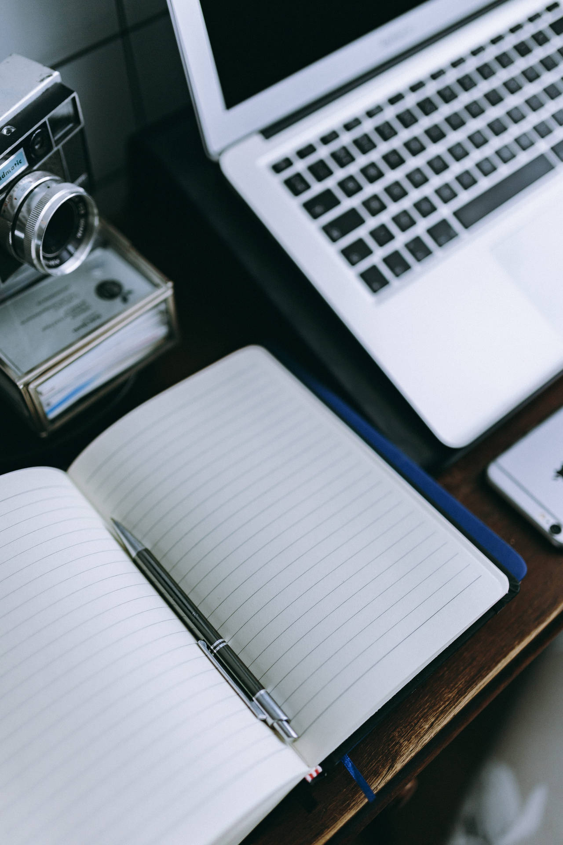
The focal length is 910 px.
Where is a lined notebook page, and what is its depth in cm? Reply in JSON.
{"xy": [290, 541], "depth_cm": 49.2}
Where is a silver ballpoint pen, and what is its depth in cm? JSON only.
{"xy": [208, 636], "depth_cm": 47.1}
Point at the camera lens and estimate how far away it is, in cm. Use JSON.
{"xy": [60, 229], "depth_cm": 51.8}
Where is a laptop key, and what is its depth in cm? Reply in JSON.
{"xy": [503, 191], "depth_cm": 59.6}
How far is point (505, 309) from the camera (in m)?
0.570
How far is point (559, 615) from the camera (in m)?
0.547
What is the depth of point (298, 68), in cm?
57.4
